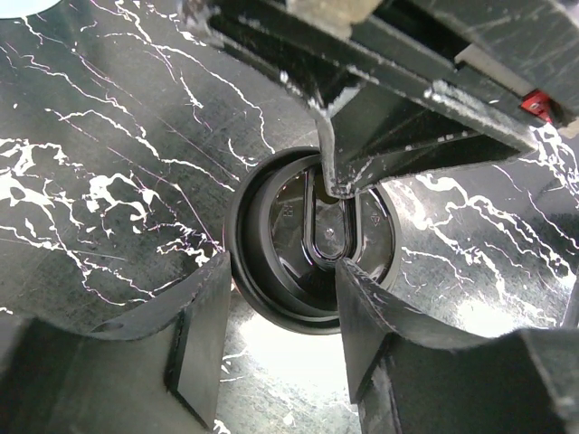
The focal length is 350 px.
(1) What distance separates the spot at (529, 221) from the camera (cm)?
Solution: Around 34.6cm
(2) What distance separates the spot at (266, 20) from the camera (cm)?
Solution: Around 5.5cm
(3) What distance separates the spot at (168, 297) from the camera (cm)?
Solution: Around 9.6cm
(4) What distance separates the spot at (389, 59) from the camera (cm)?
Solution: Around 6.6cm
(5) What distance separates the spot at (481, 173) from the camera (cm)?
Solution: Around 33.9cm
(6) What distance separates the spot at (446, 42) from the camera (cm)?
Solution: Around 6.8cm
